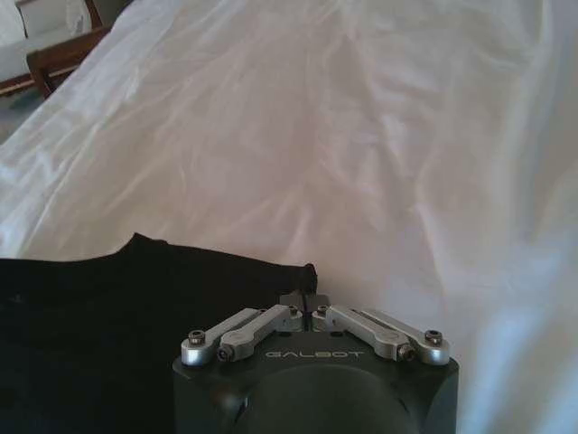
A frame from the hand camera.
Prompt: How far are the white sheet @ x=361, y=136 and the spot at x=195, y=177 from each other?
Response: The distance is about 18.1 cm.

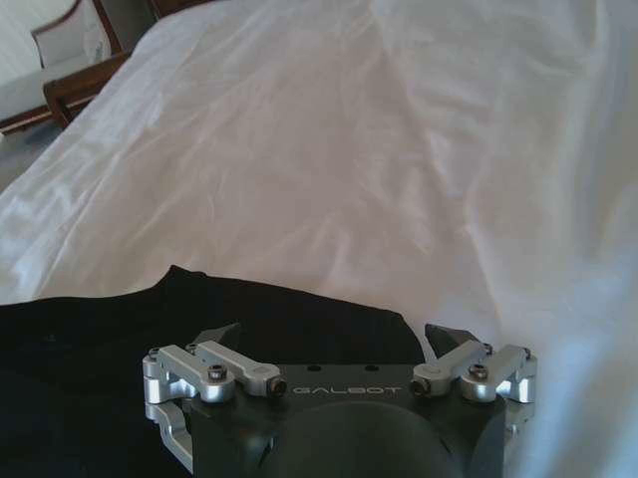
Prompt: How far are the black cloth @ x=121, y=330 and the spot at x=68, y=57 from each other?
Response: The distance is about 364.6 cm.

